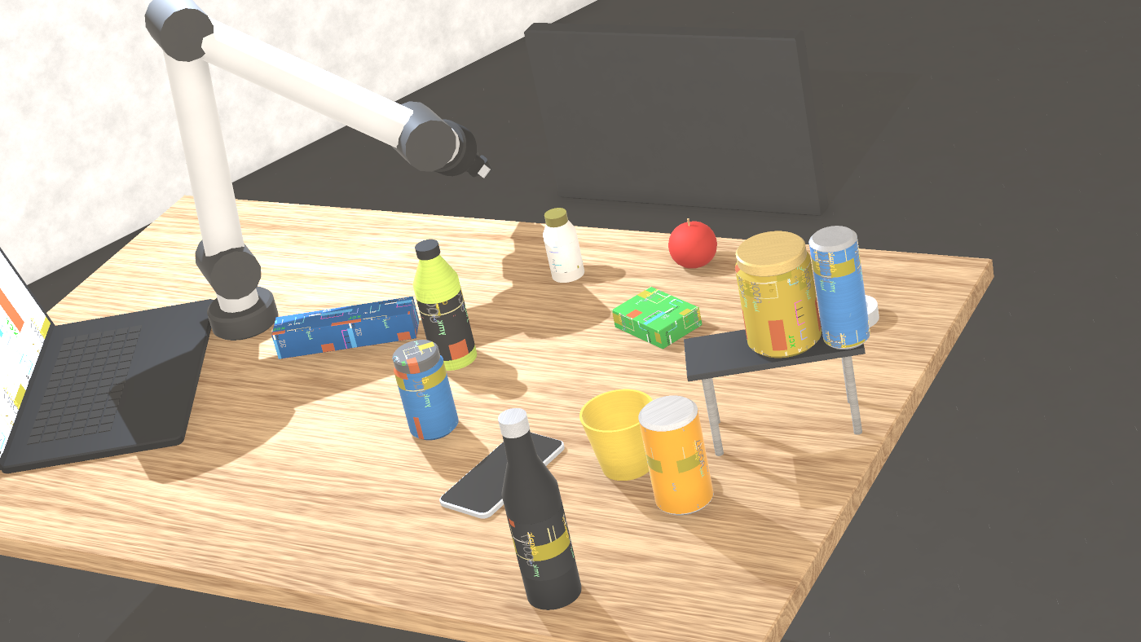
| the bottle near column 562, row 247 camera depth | 2.9m |
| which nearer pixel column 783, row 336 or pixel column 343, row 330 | Pixel column 783, row 336 |
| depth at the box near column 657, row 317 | 2.7m |
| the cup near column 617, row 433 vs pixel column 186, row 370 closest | The cup near column 617, row 433 |
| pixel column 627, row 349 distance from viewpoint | 2.7m |
